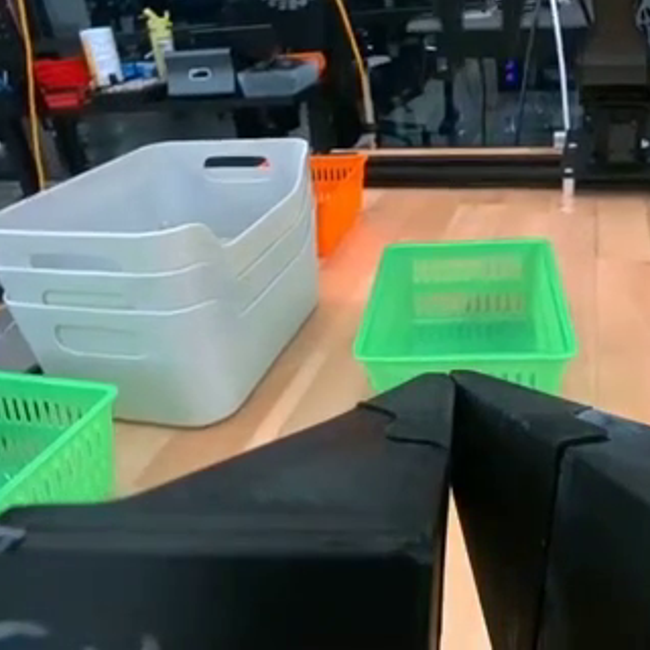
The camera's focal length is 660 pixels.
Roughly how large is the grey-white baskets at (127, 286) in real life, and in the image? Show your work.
Physical size ≈ 20.2 cm
Endpoints: (6, 294), (316, 276)
Size in the image = √((316 - 6)² + (294 - 276)²) = 311 px
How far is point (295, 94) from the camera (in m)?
2.268
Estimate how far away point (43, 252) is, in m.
0.354
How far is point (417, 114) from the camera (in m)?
2.991
